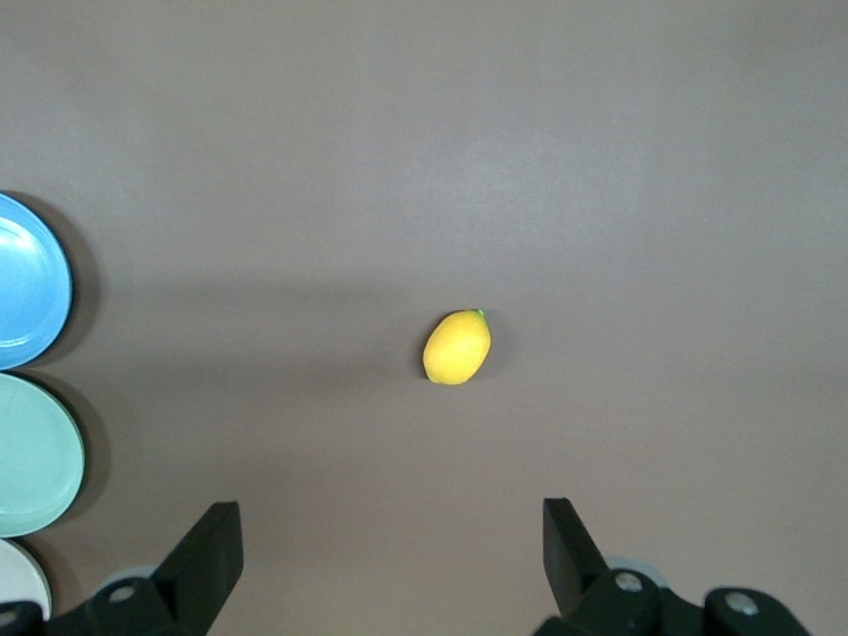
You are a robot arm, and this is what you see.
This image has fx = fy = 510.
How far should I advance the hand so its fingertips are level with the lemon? 375mm
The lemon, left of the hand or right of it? Right
